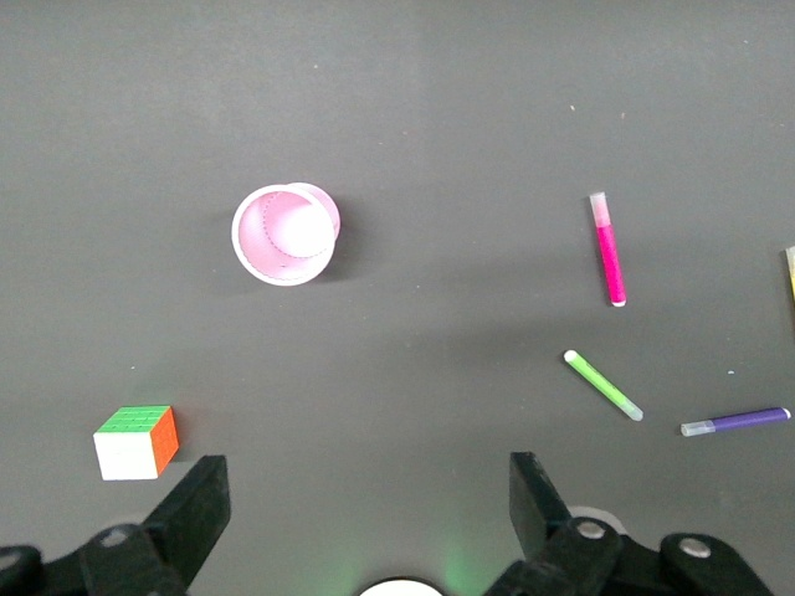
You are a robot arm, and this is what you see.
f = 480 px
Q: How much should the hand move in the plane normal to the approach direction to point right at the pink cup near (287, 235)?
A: 4.4 inches left; 4.1 inches up
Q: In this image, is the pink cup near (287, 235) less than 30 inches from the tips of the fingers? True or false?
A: True
